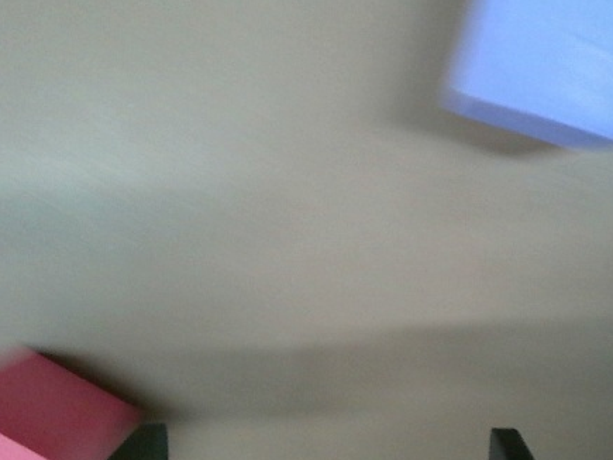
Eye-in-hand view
The spot at pixel (148, 43) sits 25.4 cm from the camera.
By my estimate, the spot at pixel (217, 323) is 26.3 cm from the camera.
The depth of the spot at pixel (200, 234) is 26.0 cm.
The spot at pixel (213, 284) sits 26.1 cm from the camera.
